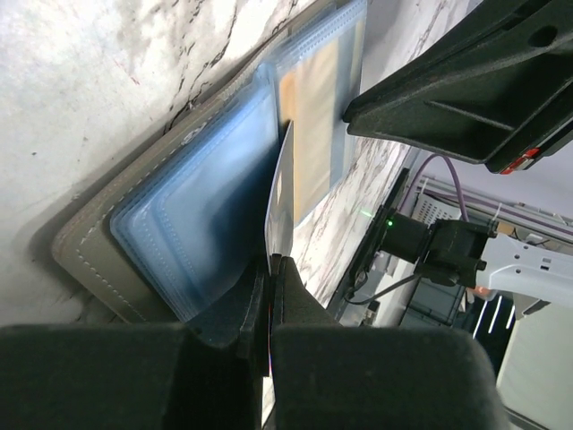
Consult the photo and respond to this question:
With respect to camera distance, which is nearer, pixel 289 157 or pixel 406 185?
pixel 289 157

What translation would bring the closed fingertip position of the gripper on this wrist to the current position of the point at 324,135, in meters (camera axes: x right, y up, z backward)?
(0.023, 0.057, -0.013)

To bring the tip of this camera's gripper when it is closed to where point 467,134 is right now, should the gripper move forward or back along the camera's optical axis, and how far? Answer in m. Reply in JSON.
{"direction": "forward", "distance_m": 0.034}

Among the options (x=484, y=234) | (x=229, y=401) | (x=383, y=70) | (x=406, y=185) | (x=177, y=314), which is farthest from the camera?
(x=406, y=185)

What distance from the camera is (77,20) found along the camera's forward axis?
0.065 meters

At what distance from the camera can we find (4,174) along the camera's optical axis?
6.4 centimetres

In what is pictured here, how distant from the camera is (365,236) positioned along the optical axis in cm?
48.5

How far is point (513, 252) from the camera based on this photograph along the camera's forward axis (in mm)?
430

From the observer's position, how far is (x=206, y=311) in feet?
0.281

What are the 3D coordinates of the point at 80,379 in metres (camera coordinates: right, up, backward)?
(-0.019, -0.014, -0.031)

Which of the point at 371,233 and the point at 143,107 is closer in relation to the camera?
the point at 143,107

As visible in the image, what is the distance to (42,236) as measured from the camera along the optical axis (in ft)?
0.246

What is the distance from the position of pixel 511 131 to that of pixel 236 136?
0.463 ft

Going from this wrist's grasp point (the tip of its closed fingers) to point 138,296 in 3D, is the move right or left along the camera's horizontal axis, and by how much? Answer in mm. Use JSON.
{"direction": "left", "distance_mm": 35}

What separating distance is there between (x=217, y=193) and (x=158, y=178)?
0.023m

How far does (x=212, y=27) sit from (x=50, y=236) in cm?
6.6

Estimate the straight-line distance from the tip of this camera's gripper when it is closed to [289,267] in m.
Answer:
0.025

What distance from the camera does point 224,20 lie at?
9.7cm

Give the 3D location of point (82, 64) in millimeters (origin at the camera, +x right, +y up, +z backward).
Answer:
(-41, 31, -68)

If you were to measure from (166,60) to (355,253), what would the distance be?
412 mm

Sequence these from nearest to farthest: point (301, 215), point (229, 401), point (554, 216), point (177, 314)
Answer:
point (229, 401), point (177, 314), point (301, 215), point (554, 216)

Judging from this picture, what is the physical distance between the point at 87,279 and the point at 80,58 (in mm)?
48

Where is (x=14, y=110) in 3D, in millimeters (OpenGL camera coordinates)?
(-49, 19, -62)

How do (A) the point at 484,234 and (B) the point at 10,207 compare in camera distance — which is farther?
(A) the point at 484,234

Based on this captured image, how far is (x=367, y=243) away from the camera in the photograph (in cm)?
49.4

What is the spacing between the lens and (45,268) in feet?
0.258

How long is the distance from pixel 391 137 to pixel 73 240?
0.146 meters
